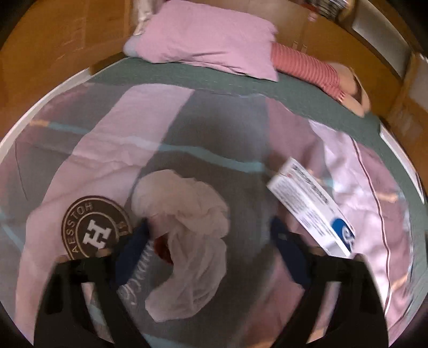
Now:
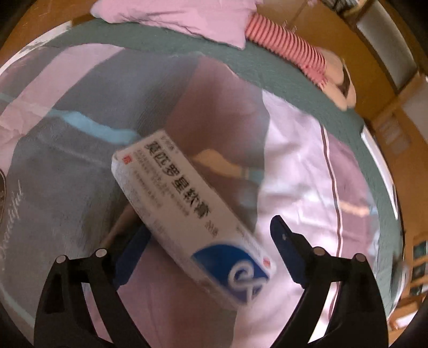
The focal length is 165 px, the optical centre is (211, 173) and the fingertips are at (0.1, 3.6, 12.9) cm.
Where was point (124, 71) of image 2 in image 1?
[213, 112]
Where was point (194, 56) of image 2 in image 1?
[259, 97]
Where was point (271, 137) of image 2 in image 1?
[328, 156]
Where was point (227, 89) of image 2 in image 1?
[292, 125]
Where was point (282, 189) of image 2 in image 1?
[344, 189]
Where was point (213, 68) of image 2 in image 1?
[275, 107]
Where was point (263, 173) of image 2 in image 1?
[332, 181]
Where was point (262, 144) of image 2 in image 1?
[325, 161]
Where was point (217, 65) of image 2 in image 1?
[275, 103]
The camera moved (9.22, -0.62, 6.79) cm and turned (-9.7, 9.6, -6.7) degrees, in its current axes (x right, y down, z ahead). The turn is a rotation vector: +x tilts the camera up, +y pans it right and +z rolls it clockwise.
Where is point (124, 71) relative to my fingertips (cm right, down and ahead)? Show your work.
In image 1: (213, 112)
Lens distortion: too large to triangulate
Depth: about 16.6 cm
Right of the camera: about -11.7 cm
Down from the camera: about -13.8 cm
Offset = (right, down, depth) - fingertips = (-11.7, -13.8, 16.6) - (0.1, 3.6, 12.9) = (-11.8, -17.4, 3.7) cm
Between the fingers? no
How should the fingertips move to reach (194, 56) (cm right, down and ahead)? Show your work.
In image 1: (259, 97)
Lens distortion: too large to triangulate
Depth: about 22.1 cm
Right of the camera: about -2.9 cm
Down from the camera: about -19.3 cm
Offset = (right, down, depth) - fingertips = (-2.9, -19.3, 22.1) - (0.1, 3.6, 12.9) = (-3.0, -22.9, 9.2) cm
Between the fingers? no
